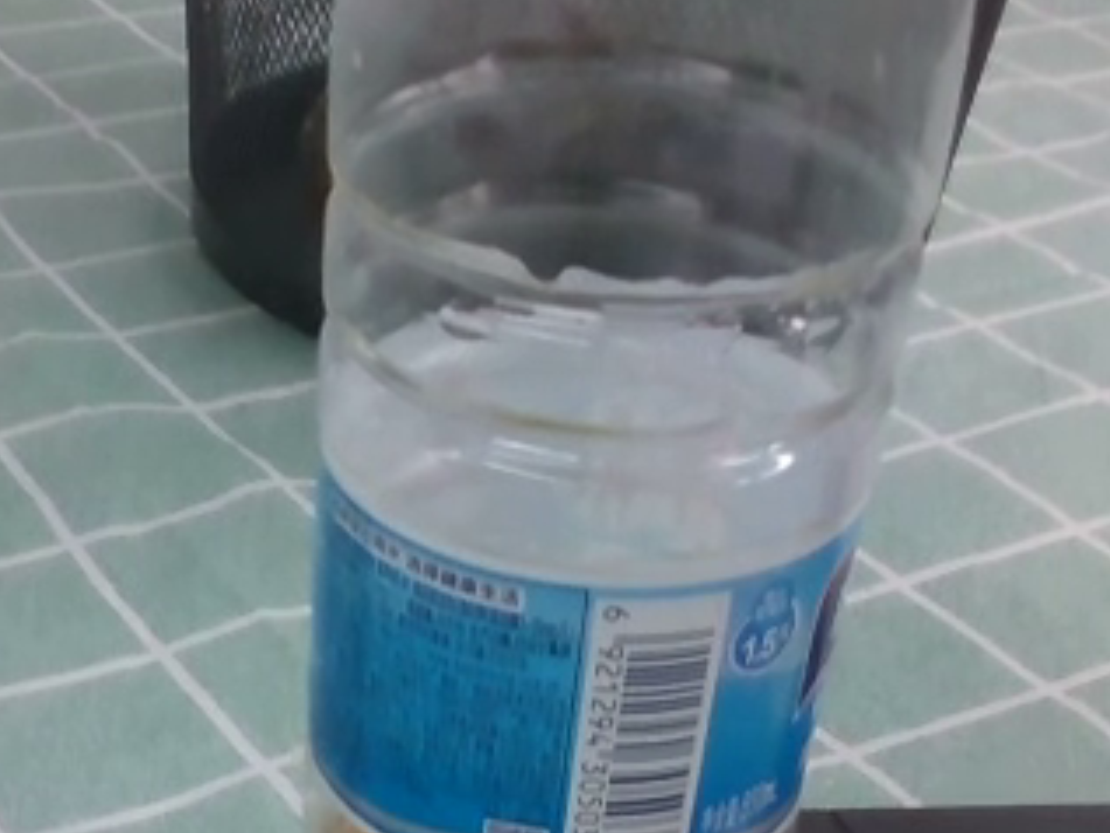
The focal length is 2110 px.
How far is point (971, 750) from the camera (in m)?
0.37
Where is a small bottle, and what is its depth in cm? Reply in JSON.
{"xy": [646, 61], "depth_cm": 19.8}
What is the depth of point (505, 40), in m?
0.20
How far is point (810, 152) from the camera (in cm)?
20.2
